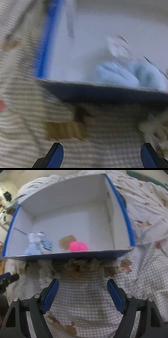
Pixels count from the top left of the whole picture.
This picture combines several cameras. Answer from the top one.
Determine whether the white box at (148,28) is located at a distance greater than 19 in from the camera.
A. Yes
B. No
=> B
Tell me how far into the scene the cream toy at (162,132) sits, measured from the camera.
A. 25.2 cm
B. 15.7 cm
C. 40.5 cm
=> B
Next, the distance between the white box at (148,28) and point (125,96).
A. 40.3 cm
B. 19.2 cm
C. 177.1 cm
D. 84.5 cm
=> B
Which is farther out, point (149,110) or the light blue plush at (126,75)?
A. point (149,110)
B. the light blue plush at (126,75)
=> A
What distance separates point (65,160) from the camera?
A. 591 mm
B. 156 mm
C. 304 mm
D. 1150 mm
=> B
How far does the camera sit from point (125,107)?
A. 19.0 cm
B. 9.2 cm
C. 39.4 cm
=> A
